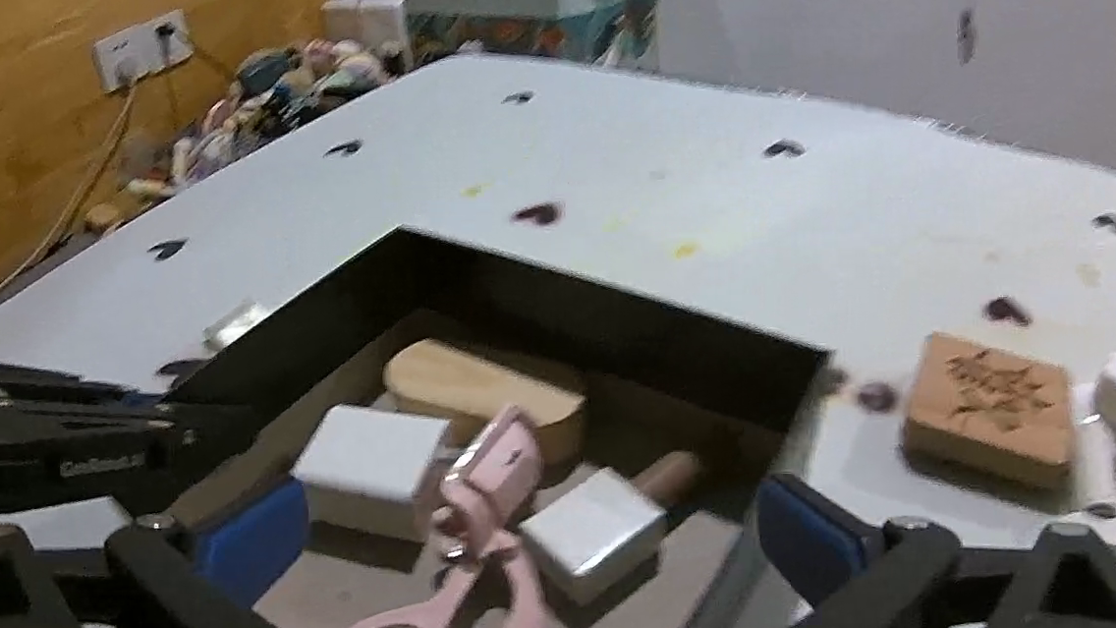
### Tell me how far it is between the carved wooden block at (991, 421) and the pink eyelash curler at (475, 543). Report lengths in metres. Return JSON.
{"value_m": 0.208}

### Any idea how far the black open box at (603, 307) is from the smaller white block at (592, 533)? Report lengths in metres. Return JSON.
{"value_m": 0.086}

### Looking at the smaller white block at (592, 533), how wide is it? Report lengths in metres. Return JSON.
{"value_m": 0.045}

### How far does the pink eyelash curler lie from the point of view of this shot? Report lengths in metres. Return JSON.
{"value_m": 0.232}

